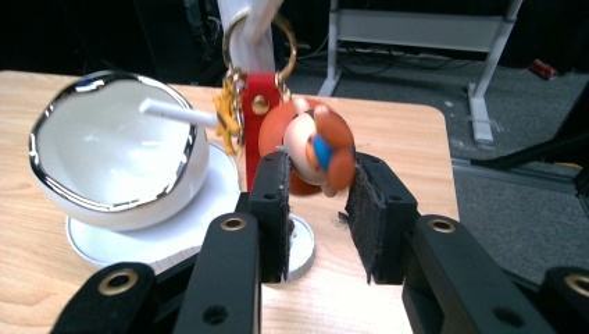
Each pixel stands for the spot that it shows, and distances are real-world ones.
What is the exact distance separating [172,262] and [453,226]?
24.2 centimetres

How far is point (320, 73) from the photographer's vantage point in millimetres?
1768

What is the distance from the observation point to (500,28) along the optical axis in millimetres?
1238

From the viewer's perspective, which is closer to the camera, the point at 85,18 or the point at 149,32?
the point at 85,18

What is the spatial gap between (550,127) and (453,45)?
555mm

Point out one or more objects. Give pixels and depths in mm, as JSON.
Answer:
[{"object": "white bowl", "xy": [114, 163], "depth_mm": 287}, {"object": "red-and-orange figure keychain", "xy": [313, 149], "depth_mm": 95}]

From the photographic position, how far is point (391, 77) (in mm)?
1699

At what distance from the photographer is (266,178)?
0.086m

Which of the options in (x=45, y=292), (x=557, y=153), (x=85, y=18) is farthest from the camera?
(x=85, y=18)

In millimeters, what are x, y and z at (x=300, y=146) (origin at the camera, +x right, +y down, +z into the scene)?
(2, -7, 99)

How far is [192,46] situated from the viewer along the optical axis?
149.5cm

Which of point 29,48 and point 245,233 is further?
point 29,48

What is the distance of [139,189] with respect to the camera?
0.283 m

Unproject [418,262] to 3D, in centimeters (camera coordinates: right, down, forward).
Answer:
(2.9, 2.2, 7.0)

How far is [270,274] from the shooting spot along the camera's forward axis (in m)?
0.079

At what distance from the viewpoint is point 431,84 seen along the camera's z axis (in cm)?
162.4

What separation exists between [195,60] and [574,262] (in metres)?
1.696

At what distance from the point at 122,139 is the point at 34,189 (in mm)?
142
